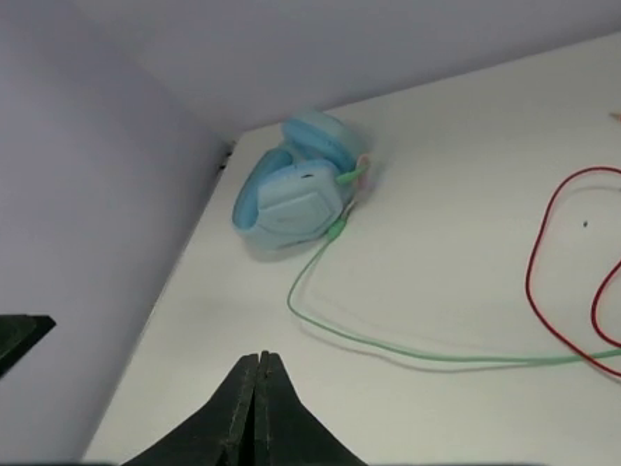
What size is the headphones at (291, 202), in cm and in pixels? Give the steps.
Physical span: about 18.7 cm
Edges: (261, 248), (343, 124)
Span in the image = sqrt((343 - 261)^2 + (248 - 124)^2) = 149 px
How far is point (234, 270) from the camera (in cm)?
78.5
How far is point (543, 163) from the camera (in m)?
0.523
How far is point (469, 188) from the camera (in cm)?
57.0
